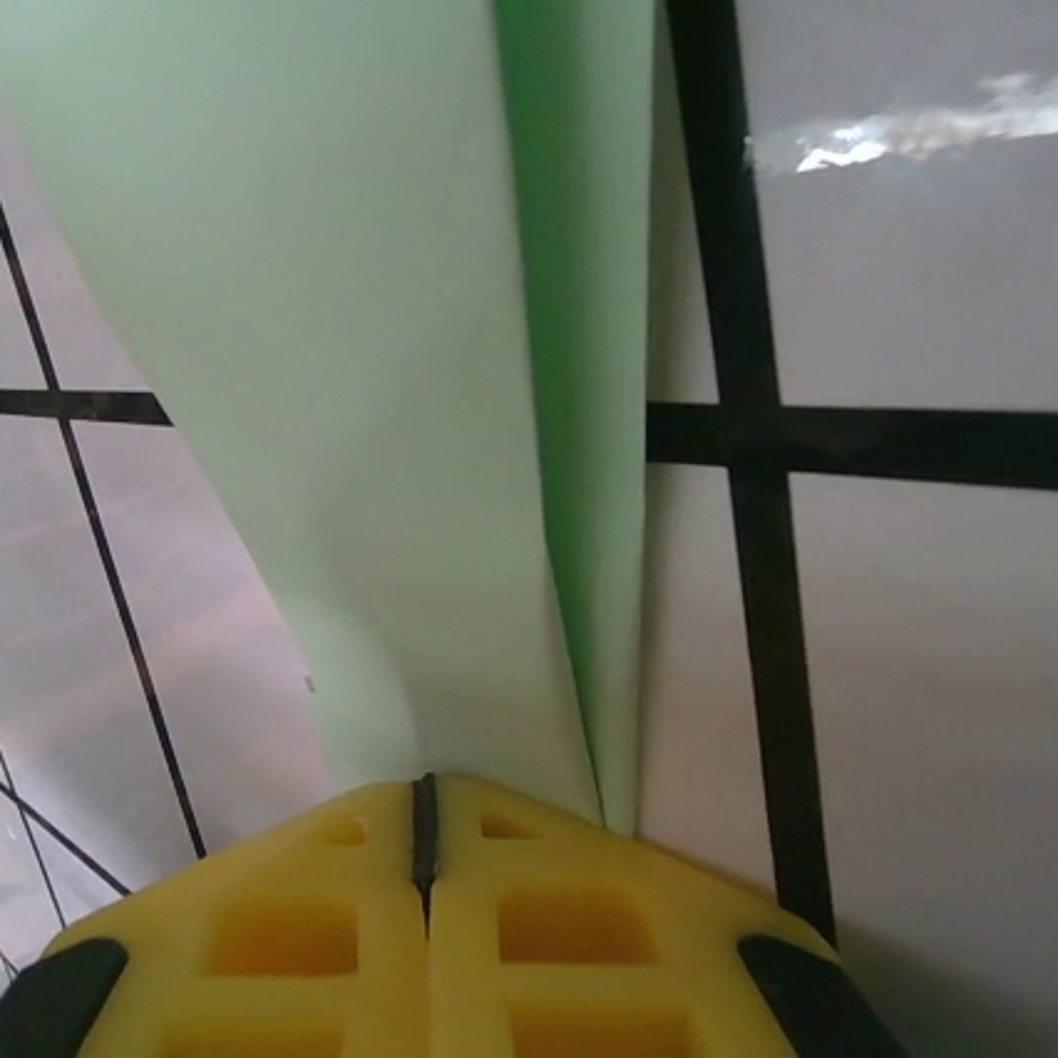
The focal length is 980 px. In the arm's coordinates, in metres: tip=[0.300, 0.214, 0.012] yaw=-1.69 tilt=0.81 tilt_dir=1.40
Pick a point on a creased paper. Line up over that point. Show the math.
Creased paper: at (284, 239)
Going straight down, the gripper lands at: (452, 816)
Offset right in the image ~ -0.016 m
Offset up in the image ~ 0.055 m
Image right, in the arm's axes = (cos(yaw), sin(yaw)) = (cos(-1.69), sin(-1.69)) = (-0.119, -0.993)
Image up, in the arm's axes = (-sin(yaw), cos(yaw)) = (0.993, -0.119)
Move = offset right * image right + offset up * image up = -0.016 * (-0.119, -0.993) + 0.055 * (0.993, -0.119) = (0.057, 0.009) m
Target = tip + move = (0.300, 0.214) + (0.057, 0.009) = (0.357, 0.223) m
Distance to move = sqrt(0.057**2 + 0.009**2) = 0.058 m
Already lined up (within 0.02 m)? 0.058 >= 0.02, so no
